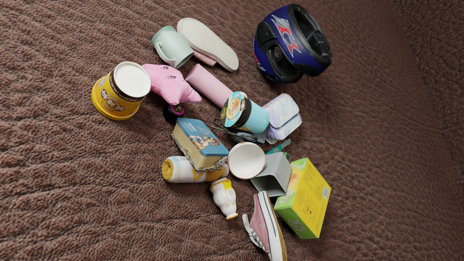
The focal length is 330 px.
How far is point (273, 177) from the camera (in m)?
0.999
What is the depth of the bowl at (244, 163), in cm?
100.1
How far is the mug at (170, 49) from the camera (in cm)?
96.0
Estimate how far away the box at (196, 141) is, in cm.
87.8
